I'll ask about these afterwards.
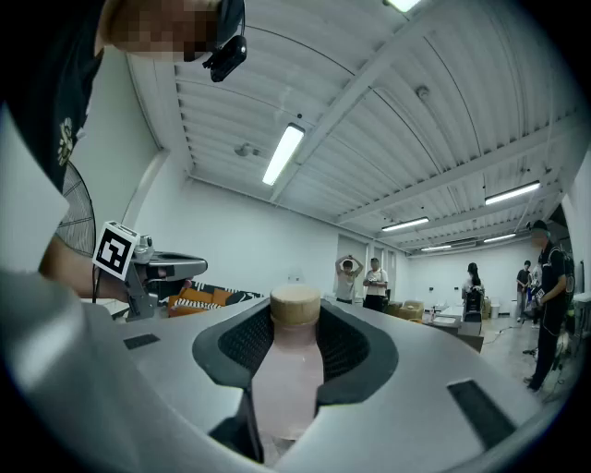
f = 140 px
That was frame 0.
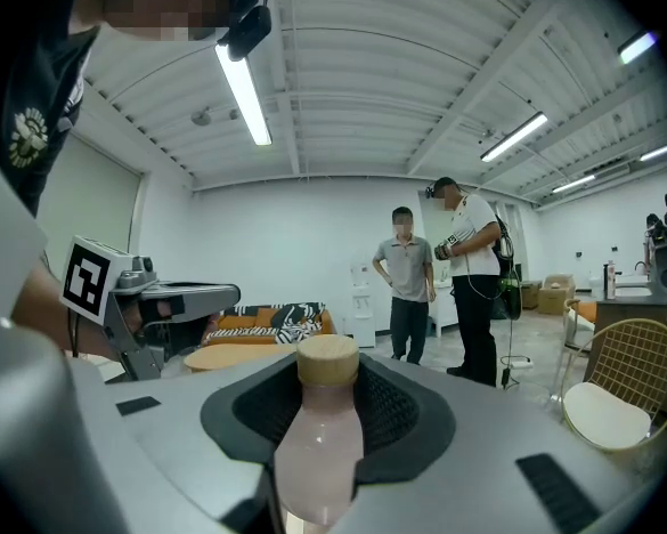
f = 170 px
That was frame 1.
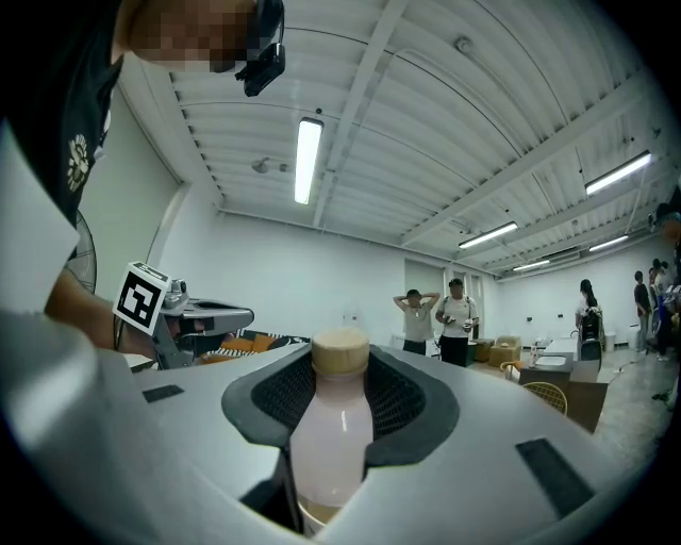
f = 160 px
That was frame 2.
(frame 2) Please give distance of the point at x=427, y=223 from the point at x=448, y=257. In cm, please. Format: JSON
{"estimate_cm": 189}
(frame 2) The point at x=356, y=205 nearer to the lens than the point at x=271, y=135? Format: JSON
{"estimate": false}
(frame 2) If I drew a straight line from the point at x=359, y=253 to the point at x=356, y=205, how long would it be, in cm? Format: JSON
{"estimate_cm": 111}
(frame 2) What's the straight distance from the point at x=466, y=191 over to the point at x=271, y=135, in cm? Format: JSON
{"estimate_cm": 268}
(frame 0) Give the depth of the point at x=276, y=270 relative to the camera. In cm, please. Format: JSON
{"estimate_cm": 318}
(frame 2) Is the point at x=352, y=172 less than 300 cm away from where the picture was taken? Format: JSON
{"estimate": true}
